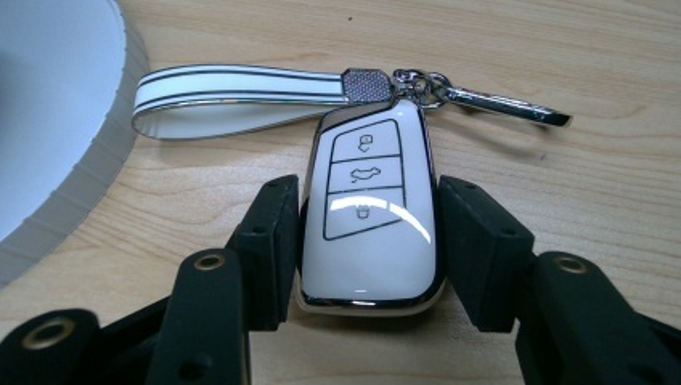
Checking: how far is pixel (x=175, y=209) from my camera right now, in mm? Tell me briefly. About 117mm from the camera.
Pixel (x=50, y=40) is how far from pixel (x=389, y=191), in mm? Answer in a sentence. The distance is about 145mm.
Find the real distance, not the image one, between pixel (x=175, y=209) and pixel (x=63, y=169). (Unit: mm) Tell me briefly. Estimated: 35mm.
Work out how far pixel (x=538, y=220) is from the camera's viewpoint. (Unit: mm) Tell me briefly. About 111mm.
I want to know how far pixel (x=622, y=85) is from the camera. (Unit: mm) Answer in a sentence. I'd say 132mm.
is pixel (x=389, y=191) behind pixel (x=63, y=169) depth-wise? No.
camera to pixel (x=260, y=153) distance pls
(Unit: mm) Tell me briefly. Roughly 124mm from the viewpoint.
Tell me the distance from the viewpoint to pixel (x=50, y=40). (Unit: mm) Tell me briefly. Estimated at 134mm.
